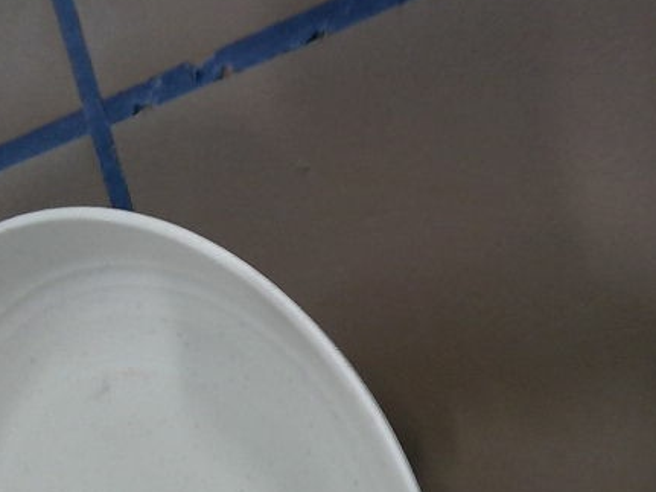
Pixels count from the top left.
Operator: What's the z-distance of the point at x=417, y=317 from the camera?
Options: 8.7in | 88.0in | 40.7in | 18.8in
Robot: 8.7in
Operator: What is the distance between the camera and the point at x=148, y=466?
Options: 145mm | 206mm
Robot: 206mm
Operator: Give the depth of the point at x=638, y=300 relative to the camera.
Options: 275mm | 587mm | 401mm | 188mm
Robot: 188mm
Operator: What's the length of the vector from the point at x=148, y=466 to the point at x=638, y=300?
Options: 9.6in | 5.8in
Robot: 5.8in
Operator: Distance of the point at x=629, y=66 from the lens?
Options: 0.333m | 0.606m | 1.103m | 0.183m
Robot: 0.183m
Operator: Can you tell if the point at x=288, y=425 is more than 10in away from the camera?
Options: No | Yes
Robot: No
